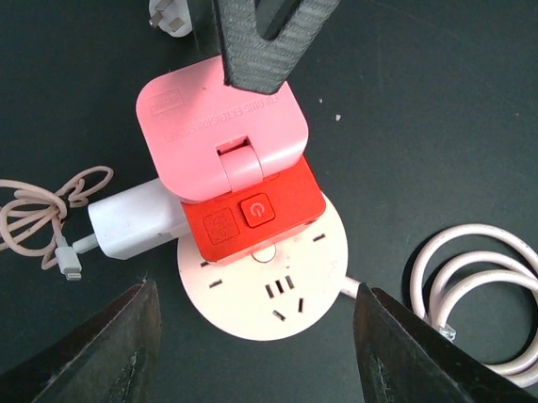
fingertips to the plug at (171, 9), forward component along the gripper's axis only in cm? -> about 20.8 cm
Identify the one nearer the gripper fingertips: the white charger at (132, 224) or the round white socket at (273, 301). -> the white charger
Gripper-frame vertical error to the plug at (171, 9) in cm? -> 6.8 cm up
what's the side-to-side gap from the fingers to the plug at (171, 9)
In cm, please. -> 6.2 cm left
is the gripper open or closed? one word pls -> Open
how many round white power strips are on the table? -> Just one
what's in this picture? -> A gripper over a dark surface with a round white power strip, a white charger with a coiled cable, and a red and pink device with a power button on top.
